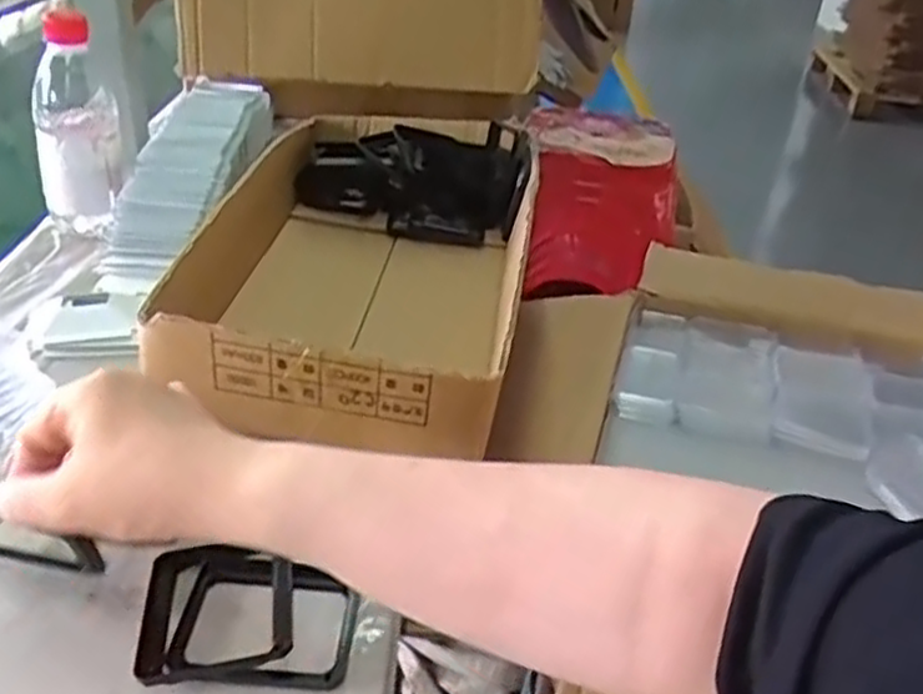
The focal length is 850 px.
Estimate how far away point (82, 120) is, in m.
0.661
